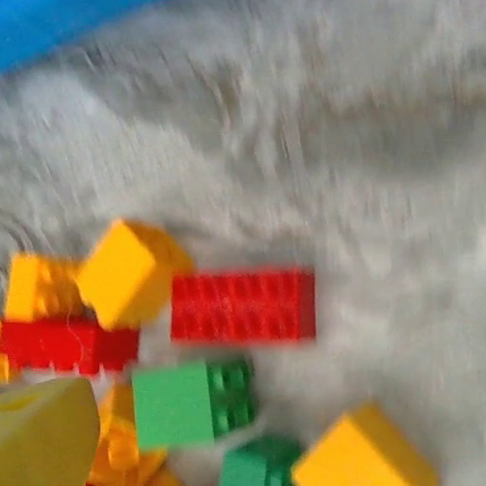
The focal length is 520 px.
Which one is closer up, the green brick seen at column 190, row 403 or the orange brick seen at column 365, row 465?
The orange brick.
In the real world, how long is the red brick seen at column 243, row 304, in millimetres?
About 65 mm.
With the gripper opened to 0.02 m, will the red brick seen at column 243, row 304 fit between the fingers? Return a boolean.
False
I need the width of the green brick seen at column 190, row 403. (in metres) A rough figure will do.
About 0.03 m.
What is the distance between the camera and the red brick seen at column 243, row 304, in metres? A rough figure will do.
About 0.22 m.
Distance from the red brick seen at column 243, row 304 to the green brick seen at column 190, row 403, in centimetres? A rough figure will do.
About 4 cm.
